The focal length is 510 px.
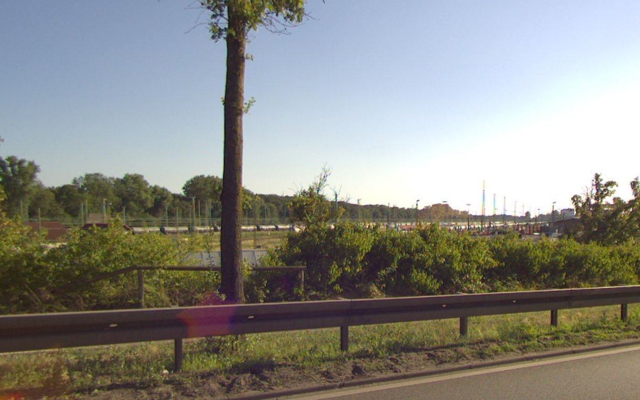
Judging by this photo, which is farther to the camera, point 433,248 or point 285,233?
point 285,233

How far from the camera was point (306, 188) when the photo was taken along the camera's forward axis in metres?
17.6

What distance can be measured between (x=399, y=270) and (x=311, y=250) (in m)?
3.00

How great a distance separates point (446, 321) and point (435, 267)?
4.15 metres

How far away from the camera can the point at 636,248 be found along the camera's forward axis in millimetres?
17148

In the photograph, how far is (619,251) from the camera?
1620 cm

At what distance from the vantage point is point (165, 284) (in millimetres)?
9325

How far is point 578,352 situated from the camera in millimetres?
6695

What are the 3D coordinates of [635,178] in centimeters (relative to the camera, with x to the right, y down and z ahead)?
(1442, -97, 2267)

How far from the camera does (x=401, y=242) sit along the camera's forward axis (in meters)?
11.9

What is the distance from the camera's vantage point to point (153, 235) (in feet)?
32.6

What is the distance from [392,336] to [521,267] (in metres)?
8.85

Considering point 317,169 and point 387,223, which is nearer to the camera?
point 387,223

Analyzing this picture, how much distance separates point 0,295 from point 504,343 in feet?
25.5

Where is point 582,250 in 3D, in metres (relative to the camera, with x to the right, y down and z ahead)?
(7.83, 1.44, 14.75)

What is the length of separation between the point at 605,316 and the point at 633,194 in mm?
13479

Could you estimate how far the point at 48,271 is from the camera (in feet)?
29.6

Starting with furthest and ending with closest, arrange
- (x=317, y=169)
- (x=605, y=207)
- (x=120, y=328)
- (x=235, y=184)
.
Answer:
(x=605, y=207), (x=317, y=169), (x=235, y=184), (x=120, y=328)

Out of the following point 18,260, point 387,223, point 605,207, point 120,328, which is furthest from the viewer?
point 605,207

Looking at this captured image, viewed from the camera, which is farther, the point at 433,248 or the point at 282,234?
the point at 282,234

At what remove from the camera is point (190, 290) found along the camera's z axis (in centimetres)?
950

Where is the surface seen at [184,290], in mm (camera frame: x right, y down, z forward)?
(-2493, 1611, 9566)

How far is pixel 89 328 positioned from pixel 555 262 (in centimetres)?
1288
